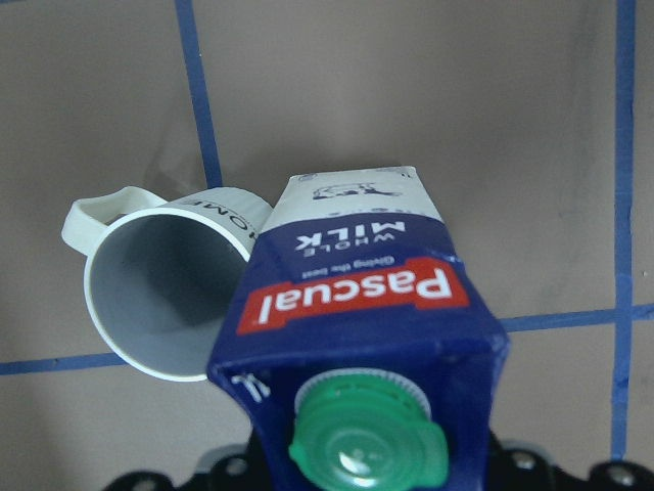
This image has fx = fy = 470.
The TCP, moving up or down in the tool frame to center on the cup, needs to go 3.7 cm up.
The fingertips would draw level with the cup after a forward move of 12.9 cm.
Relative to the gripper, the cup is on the left.
